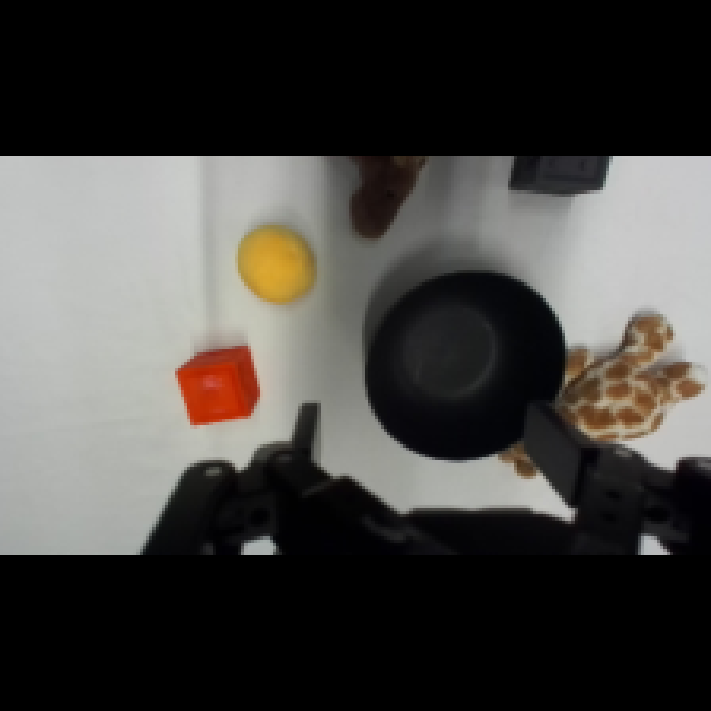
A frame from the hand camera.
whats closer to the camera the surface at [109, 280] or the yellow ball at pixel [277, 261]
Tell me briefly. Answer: Closer: the yellow ball at pixel [277, 261]
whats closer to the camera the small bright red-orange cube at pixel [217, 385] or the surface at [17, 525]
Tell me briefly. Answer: Closer: the small bright red-orange cube at pixel [217, 385]
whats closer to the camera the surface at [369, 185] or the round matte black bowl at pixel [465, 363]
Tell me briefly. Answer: Closer: the surface at [369, 185]
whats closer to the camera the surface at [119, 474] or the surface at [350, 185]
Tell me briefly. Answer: Closer: the surface at [350, 185]
